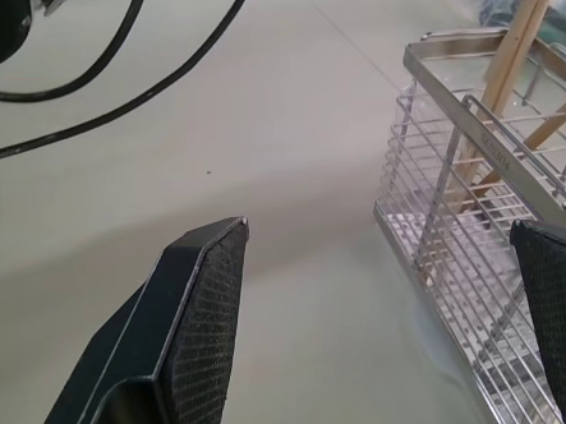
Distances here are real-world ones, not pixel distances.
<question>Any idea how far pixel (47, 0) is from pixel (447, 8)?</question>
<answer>58.6 cm</answer>
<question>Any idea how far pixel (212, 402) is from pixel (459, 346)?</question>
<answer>24.3 cm</answer>
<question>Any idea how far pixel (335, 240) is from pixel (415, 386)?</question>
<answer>11.5 cm</answer>
